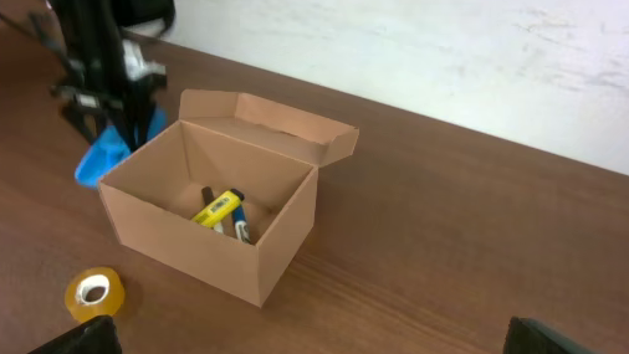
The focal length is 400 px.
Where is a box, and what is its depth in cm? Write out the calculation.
Position in the image: (246, 144)
Edge pixels: (147, 144), (312, 220)
Size in the image = √((312 - 147)² + (220 - 144)²) = 182 px
Actual size ≈ 21.1 cm
Distance from the camera = focal length · actual size / size in the image = 400 · 21.1 / 182 = 46.4 cm
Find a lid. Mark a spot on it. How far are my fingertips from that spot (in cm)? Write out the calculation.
Where the fingertips would meet: at (315, 336), depth ≈ 9.5 cm
Lid: at (296, 133), depth ≈ 59.1 cm
Forward = object depth - fingertip depth = 59.1 - 9.5 = 49.6 cm
Right of the fingertips ≈ -2.8 cm
Down from the fingertips ≈ -11.5 cm
Distance = √(forward² + right² + down²) = √(49.6² + (-2.8)² + (-11.5)²) = 51.0 cm
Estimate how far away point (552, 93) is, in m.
0.618
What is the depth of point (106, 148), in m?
0.518
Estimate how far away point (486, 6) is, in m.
0.587
